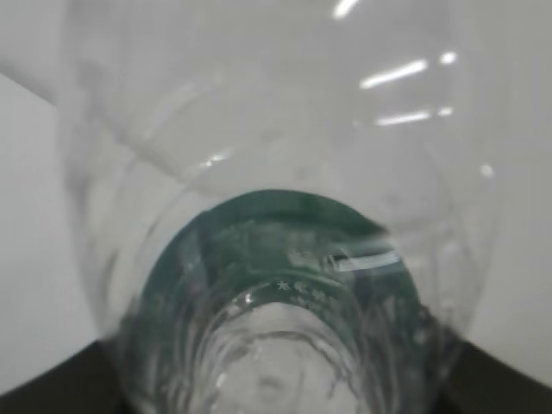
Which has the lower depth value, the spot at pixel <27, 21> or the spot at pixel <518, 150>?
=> spot at pixel <518, 150>
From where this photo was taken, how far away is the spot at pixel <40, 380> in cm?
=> 6.6
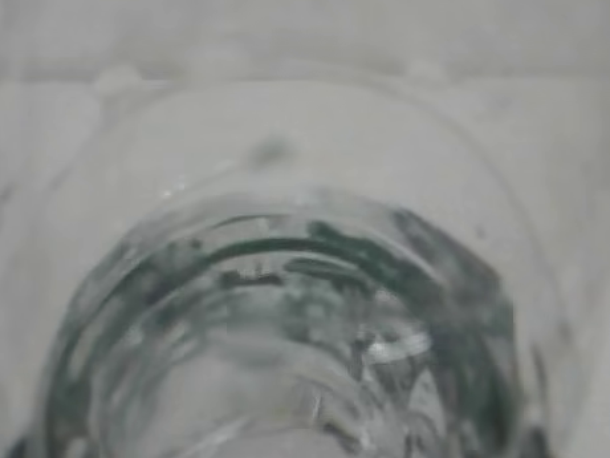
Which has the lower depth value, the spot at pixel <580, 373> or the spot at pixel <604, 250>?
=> spot at pixel <580, 373>
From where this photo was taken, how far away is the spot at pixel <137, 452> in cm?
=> 10.7
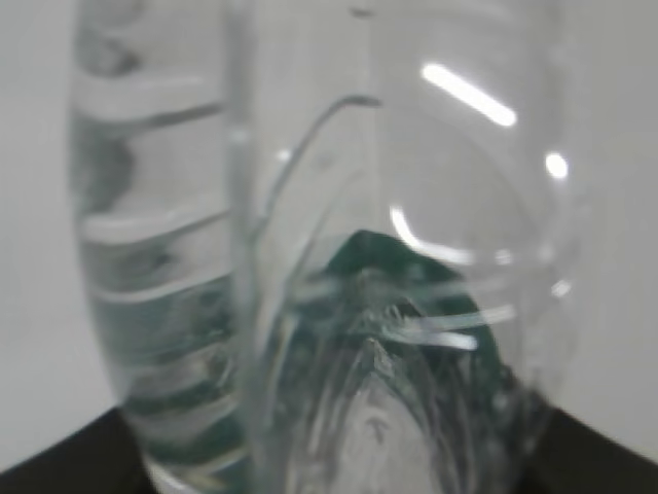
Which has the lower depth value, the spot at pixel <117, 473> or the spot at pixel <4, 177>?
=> spot at pixel <117, 473>
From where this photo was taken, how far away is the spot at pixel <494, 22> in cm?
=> 35.1
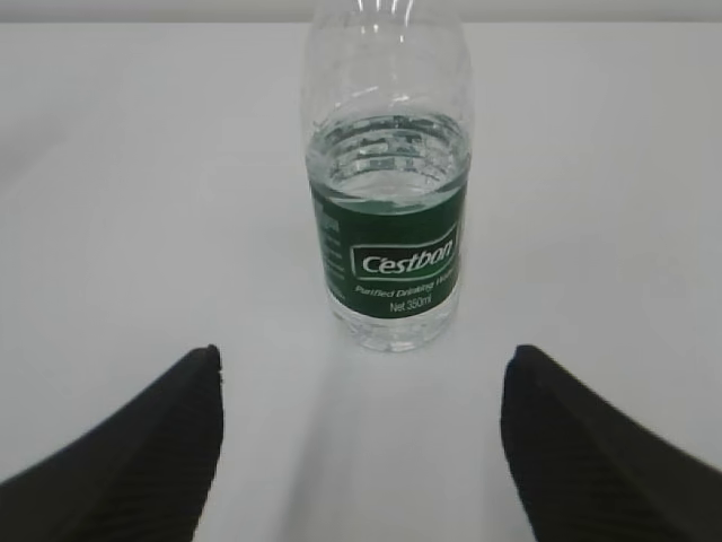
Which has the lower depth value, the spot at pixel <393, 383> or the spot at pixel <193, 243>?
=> spot at pixel <393, 383>
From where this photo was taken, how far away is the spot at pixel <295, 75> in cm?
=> 42.9
